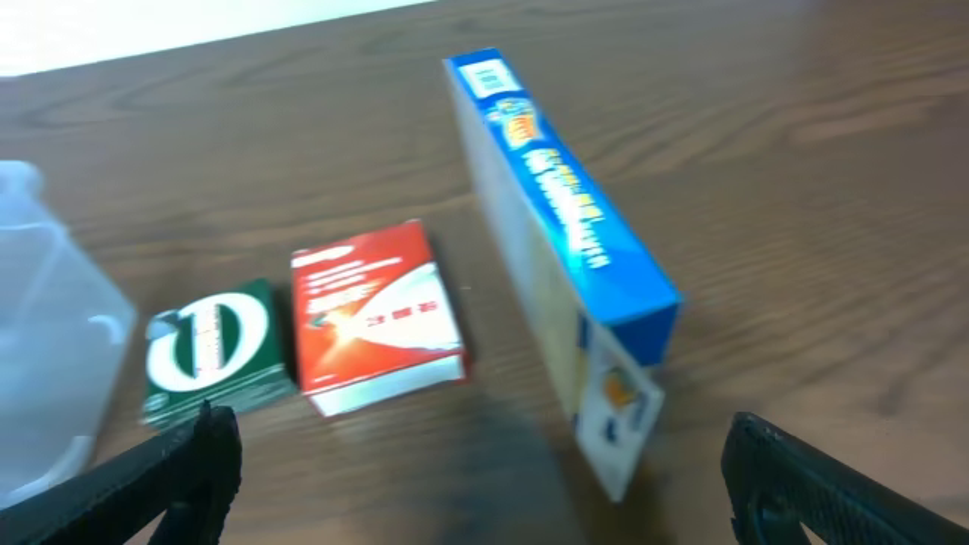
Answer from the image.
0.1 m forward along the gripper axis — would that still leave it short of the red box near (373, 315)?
yes
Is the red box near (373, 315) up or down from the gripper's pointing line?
down
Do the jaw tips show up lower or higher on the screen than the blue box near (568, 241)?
lower
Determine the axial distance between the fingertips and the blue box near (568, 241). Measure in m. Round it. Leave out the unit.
0.07
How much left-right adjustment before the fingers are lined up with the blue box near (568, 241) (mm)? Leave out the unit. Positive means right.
27
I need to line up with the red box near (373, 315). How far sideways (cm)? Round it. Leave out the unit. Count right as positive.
-5
